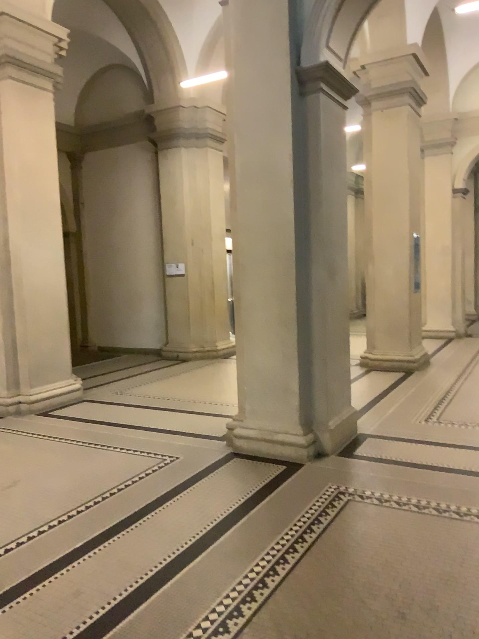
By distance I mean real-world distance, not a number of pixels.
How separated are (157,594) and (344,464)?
204 centimetres

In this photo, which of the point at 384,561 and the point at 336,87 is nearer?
the point at 384,561

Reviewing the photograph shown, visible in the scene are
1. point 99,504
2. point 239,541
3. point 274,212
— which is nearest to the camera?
point 239,541

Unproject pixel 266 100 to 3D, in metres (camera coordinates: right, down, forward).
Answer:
(0.23, -1.74, 4.35)

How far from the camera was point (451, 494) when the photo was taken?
3.59 meters

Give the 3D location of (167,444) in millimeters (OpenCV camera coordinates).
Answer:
(-653, 1207, 4852)

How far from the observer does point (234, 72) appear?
4453mm

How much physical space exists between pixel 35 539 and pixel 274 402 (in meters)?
2.13

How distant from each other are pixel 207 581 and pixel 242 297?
2.44 metres

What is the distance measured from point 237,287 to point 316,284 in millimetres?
702

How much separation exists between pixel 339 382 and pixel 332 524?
1.51 meters

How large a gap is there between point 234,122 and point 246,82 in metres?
0.33

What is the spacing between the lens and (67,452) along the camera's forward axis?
15.3 feet

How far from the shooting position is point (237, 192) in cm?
454

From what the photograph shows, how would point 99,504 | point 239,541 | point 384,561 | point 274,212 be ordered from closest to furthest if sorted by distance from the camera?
point 384,561, point 239,541, point 99,504, point 274,212

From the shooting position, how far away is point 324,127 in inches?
177

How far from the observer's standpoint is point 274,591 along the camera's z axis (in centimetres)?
258

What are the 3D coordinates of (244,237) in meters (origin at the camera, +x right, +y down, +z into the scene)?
(0.05, -0.64, 4.53)

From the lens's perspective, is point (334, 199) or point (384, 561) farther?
point (334, 199)

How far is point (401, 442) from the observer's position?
4.68 metres

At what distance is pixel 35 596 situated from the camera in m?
2.61

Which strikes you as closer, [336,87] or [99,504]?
[99,504]

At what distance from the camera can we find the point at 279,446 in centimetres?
449
